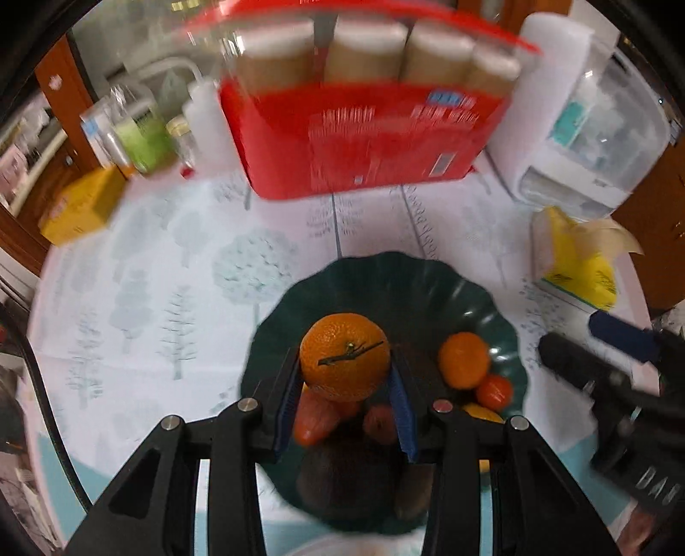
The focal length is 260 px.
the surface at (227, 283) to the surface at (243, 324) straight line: 4.7 cm.
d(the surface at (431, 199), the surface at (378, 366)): 25.1 cm.
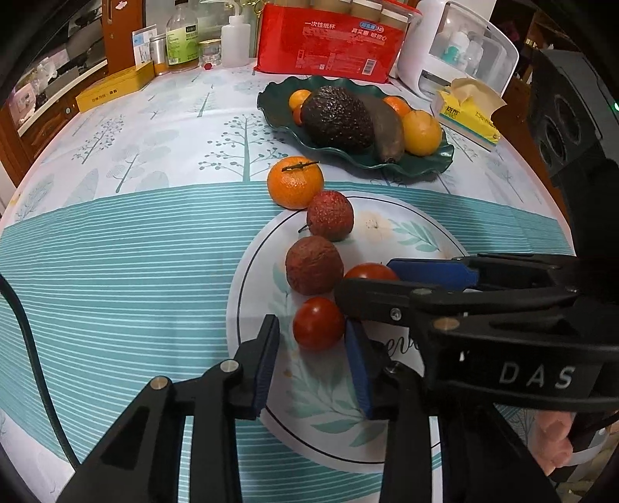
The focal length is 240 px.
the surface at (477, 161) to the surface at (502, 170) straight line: 8.8 cm.
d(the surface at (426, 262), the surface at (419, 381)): 7.9 cm.
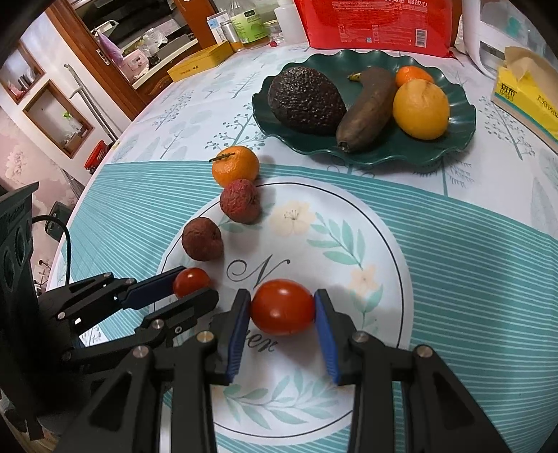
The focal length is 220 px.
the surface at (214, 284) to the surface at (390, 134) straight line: 19.4 cm.
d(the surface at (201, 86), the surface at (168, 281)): 42.7 cm.
